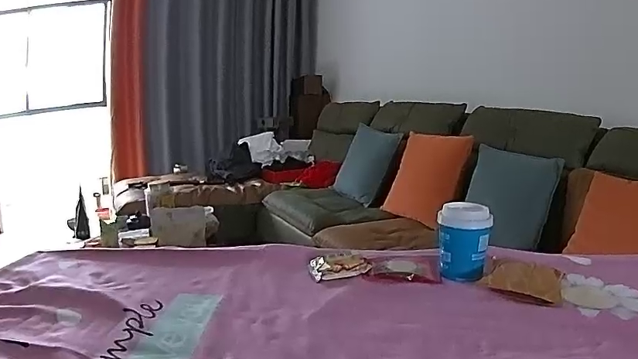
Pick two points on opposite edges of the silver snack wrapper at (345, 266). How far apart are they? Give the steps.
Real span ≈ 6.9 cm
Edges: (309, 270), (373, 264)
Span in pixels = sqrt((373 - 309)^2 + (270 - 264)^2) = 64 px
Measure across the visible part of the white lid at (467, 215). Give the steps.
Real span ≈ 5.8 cm
Edges: (438, 214), (492, 216)
Span in pixels = sqrt((492 - 438)^2 + (216 - 214)^2) = 54 px
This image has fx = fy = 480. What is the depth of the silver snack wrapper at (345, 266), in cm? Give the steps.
Depth = focal length * real span / span in pixels = 480 * 6.9 / 64 = 51.8 cm
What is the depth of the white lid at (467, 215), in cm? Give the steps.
Depth = focal length * real span / span in pixels = 480 * 5.8 / 54 = 51.6 cm
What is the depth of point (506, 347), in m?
0.363
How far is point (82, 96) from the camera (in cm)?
333.6
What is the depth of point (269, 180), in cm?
278.3
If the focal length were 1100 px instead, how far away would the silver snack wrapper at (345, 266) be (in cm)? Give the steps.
Depth = focal length * real span / span in pixels = 1100 * 6.9 / 64 = 118.6 cm
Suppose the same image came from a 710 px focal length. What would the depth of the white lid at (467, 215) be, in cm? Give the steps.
Depth = focal length * real span / span in pixels = 710 * 5.8 / 54 = 76.3 cm
